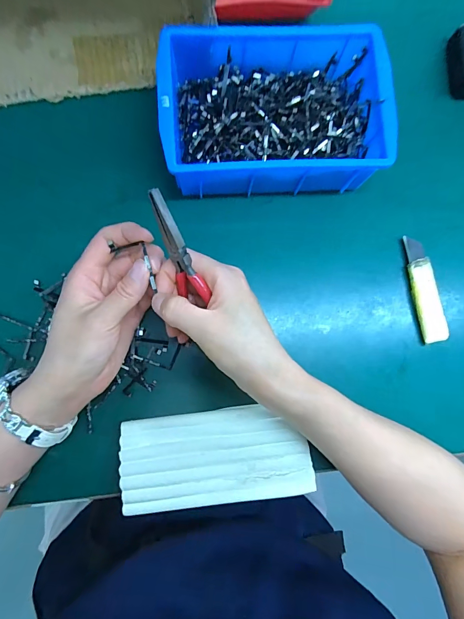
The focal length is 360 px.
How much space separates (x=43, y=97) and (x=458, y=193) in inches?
17.25

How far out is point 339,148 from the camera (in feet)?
1.116

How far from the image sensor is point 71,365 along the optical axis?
0.250 metres

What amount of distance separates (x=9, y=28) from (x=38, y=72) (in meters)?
0.055

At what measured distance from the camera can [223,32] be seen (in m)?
0.316

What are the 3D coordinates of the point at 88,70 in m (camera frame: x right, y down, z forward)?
(-0.145, -0.241, 0.358)

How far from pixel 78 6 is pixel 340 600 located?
595 millimetres

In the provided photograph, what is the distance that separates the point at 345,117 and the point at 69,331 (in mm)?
305

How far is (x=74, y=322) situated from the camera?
0.835 feet

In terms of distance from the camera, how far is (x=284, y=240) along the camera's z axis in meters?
0.356

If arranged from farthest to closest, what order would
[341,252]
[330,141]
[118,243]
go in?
[341,252], [330,141], [118,243]

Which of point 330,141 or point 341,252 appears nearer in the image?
point 330,141

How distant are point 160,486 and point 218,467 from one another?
5.3cm

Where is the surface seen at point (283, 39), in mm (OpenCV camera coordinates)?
(47, -246, 324)

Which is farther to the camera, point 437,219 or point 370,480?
point 437,219

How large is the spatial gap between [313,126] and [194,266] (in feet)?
0.599

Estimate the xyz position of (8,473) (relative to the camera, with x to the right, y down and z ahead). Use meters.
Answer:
(-0.170, 0.125, 0.271)

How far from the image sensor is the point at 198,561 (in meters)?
0.271

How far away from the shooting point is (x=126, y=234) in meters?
0.264

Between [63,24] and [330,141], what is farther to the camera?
[63,24]

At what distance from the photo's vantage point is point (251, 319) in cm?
24.9

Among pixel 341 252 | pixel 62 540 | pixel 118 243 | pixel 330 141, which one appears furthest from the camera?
pixel 62 540

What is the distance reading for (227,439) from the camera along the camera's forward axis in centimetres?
31.9
